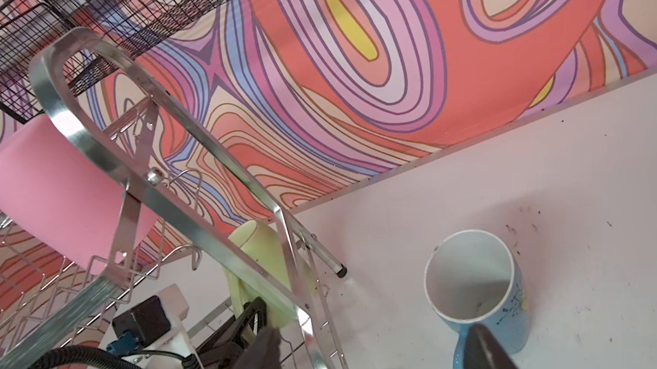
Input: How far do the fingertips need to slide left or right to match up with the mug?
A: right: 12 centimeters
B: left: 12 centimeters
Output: A: right: 12 centimeters
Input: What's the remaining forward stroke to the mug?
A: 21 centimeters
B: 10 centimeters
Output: A: 21 centimeters
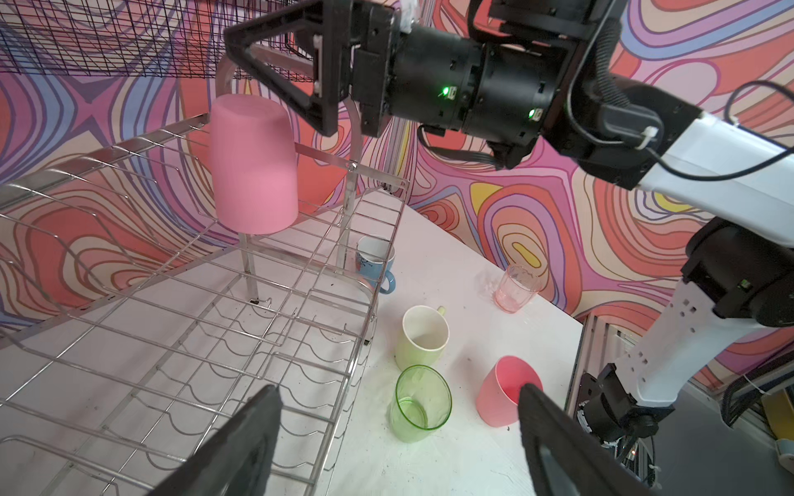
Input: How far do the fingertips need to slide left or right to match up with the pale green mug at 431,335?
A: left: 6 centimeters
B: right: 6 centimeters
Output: B: right: 6 centimeters
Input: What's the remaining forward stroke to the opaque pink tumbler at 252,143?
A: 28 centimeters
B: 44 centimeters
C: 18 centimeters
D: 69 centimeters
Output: C: 18 centimeters
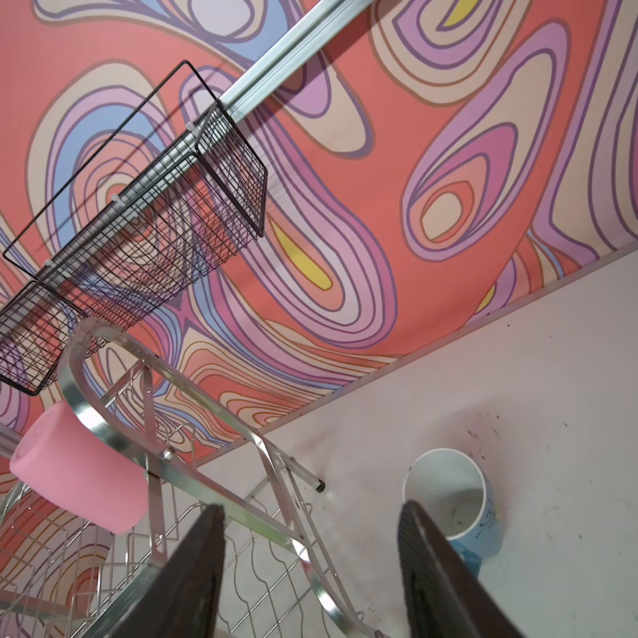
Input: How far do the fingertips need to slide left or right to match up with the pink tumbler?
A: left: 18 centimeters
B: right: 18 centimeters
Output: A: left: 18 centimeters
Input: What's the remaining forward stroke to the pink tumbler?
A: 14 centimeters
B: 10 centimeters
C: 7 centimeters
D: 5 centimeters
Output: A: 14 centimeters
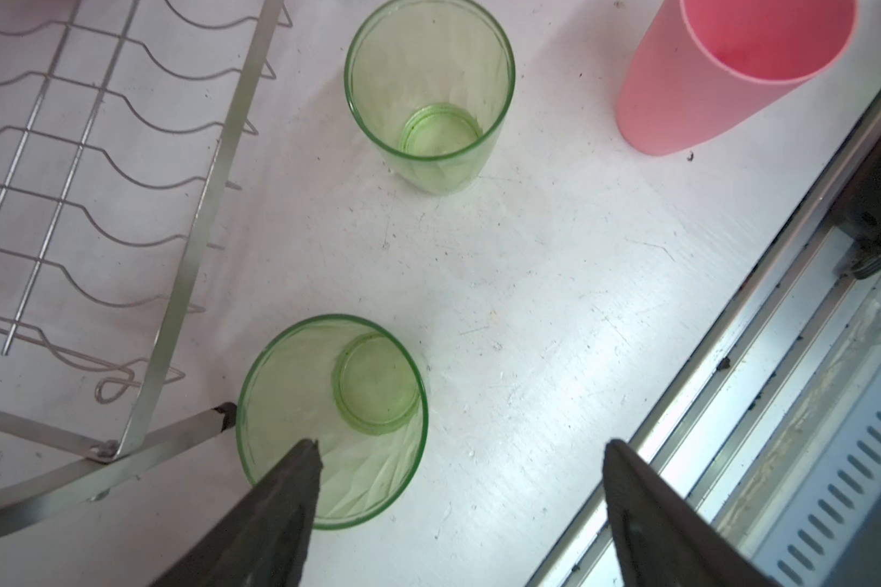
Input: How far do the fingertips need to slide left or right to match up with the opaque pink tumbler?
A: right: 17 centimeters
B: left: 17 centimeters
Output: A: right: 17 centimeters
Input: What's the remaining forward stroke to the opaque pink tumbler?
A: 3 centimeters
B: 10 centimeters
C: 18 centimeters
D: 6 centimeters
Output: C: 18 centimeters
